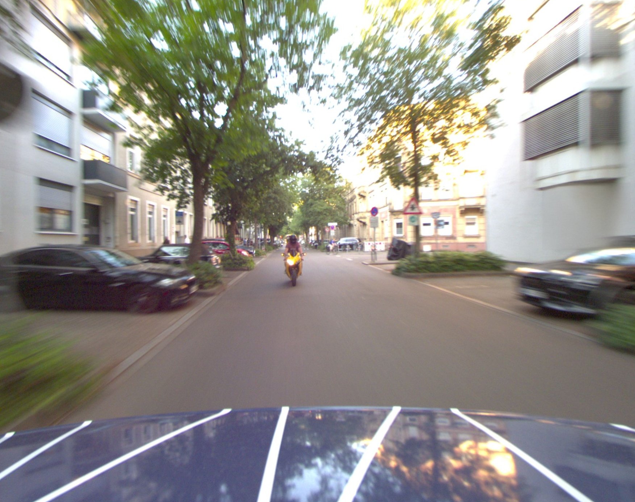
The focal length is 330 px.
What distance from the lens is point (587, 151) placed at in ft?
38.1

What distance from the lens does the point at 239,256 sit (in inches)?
705

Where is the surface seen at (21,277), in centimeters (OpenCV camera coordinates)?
(-605, 55, 619)

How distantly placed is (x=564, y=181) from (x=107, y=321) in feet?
49.2

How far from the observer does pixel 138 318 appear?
6412 millimetres

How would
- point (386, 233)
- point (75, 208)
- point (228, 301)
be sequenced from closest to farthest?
point (228, 301) < point (75, 208) < point (386, 233)

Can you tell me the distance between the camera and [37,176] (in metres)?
10.4

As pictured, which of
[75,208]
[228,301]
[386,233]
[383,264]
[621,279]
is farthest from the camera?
[386,233]

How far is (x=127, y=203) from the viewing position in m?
16.9

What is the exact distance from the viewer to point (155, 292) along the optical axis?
6.43 meters

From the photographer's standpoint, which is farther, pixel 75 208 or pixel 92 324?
pixel 75 208

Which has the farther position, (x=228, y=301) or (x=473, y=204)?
(x=473, y=204)

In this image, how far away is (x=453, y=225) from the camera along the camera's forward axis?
111 feet

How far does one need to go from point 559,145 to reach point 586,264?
9.62 m

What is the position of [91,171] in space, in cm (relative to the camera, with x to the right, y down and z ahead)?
(-947, -332, 1286)

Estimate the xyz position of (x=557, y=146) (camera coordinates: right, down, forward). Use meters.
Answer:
(8.72, -3.83, 12.90)

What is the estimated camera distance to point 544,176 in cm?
1363

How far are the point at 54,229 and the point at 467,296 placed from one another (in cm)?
1430

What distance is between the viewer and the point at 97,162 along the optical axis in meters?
12.9

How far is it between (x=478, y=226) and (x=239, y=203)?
2536 centimetres

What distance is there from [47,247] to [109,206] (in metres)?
5.04

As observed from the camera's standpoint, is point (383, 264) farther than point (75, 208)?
Yes

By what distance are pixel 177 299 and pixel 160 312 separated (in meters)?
0.41
